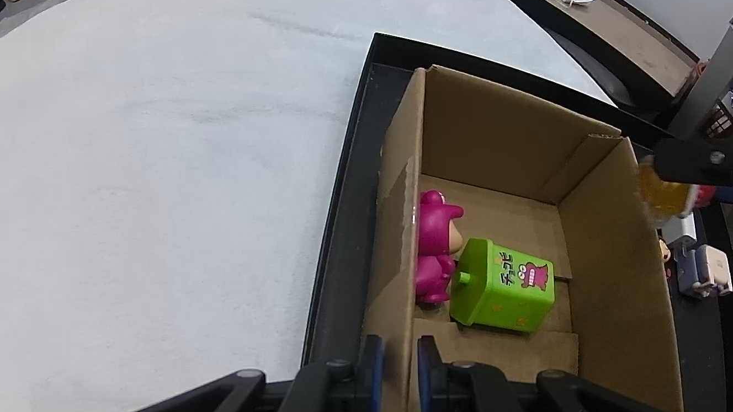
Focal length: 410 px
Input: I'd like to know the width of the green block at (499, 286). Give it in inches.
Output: approx. 2.3 in
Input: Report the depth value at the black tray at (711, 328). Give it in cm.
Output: approx. 31.6 cm
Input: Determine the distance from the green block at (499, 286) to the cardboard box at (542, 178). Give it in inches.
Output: approx. 4.3 in
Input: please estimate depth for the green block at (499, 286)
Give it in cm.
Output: approx. 21.4 cm
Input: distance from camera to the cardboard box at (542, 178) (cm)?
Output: approx. 28.3 cm
